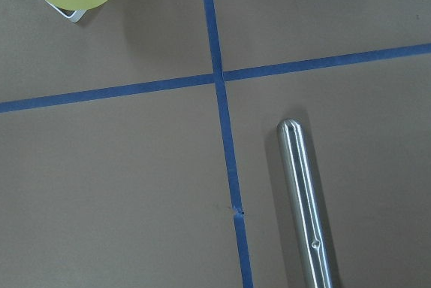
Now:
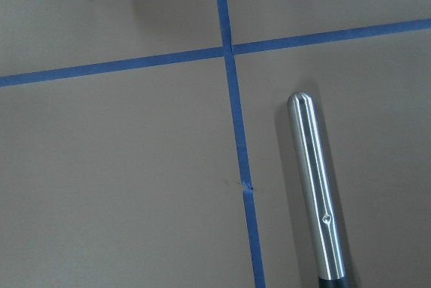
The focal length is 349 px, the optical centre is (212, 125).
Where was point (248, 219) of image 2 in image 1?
[239, 244]
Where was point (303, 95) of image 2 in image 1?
[292, 122]
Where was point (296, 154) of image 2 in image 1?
[286, 180]
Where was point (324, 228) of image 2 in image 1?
[313, 253]
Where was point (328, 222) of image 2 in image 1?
[317, 247]
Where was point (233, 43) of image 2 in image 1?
[224, 70]
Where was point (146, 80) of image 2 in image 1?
[137, 106]
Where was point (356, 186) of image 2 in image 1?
[345, 211]
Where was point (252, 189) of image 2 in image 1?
[243, 214]
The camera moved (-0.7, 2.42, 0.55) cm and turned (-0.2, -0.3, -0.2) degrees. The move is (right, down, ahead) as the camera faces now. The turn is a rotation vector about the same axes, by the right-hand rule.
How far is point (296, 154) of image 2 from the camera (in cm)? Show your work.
Same point in image 1: (286, 180)
Lens distortion: small
Without the rotation = (286, 180) rotated by (0.2, 0.3, 0.2) degrees = (288, 179)
Shift in y = 179 − 154 = 25 px
Pixels from centre = 179 − 125 = 54 px
Depth = (focal length × move down − pixels from centre × move ahead) ÷ shift = (349 × 2.42 − 54 × 0.55) ÷ 25 = (844.58 − 29.7) ÷ 25 = 814.88 ÷ 25 = 32.6 cm
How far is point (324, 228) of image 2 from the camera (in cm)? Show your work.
Same point in image 1: (313, 253)
Lens distortion: small
Without the rotation = (313, 253) rotated by (0.2, 0.3, 0.2) degrees = (314, 252)
Shift in y = 252 − 228 = 24 px
Pixels from centre = 252 − 125 = 127 px
Depth = (focal length × move down − pixels from centre × move ahead) ÷ shift = (349 × 2.42 − 127 × 0.55) ÷ 24 = (844.58 − 69.85) ÷ 24 = 774.73 ÷ 24 = 32.3 cm
